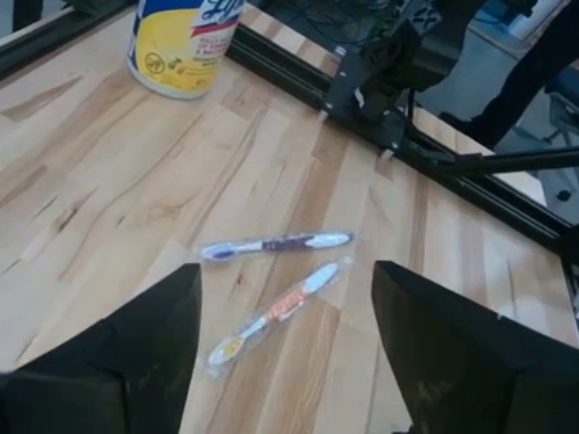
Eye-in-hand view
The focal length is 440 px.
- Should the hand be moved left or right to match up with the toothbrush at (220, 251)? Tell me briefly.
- Hmm, left.
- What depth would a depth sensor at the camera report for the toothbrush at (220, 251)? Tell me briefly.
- 0.408 m from the camera.
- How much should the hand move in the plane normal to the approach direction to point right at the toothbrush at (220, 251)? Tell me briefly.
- Move the gripper 0.041 m left and 0.134 m down.
